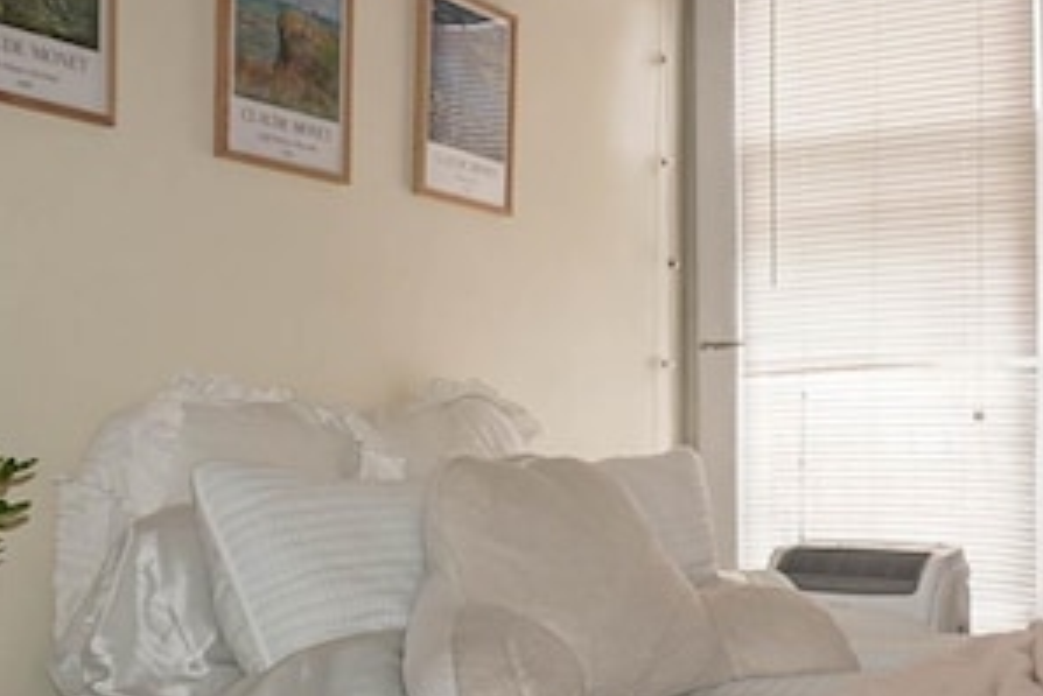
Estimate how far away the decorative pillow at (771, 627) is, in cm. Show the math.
Edges: (704, 585), (856, 668)
Real size ≈ 29.8 cm
Size in the image = √((856 − 704)² + (668 − 585)²) = 173 px
Focal length ≈ 1460 px
Distance = focal length × real size / size in the image = 1460 × 29.8 / 173 = 251.5 cm
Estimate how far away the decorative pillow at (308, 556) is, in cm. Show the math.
Edges: (210, 569), (424, 569)
Real size ≈ 30.9 cm
Size in the image = 424 − 210 = 214 px
Distance = focal length × real size / size in the image = 1460 × 30.9 / 214 = 210.8 cm
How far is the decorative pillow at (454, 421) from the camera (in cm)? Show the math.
Edges: (371, 443), (529, 411)
Real size ≈ 31.5 cm
Size in the image = √((529 − 371)² + (443 − 411)²) = 161 px
Distance = focal length × real size / size in the image = 1460 × 31.5 / 161 = 285.7 cm
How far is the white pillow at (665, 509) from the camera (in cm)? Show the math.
Edges: (620, 456), (712, 576)
Real size ≈ 29.3 cm
Size in the image = √((712 − 620)² + (576 − 456)²) = 151 px
Distance = focal length × real size / size in the image = 1460 × 29.3 / 151 = 283.3 cm
